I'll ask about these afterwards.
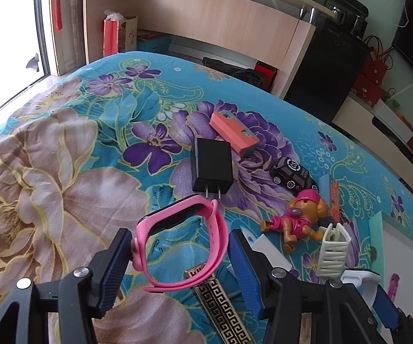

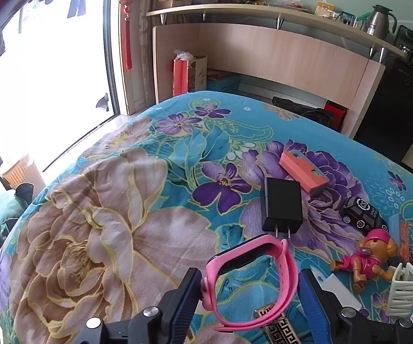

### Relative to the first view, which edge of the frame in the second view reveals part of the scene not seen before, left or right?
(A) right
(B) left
(B)

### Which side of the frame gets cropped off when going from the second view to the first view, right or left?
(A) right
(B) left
(B)

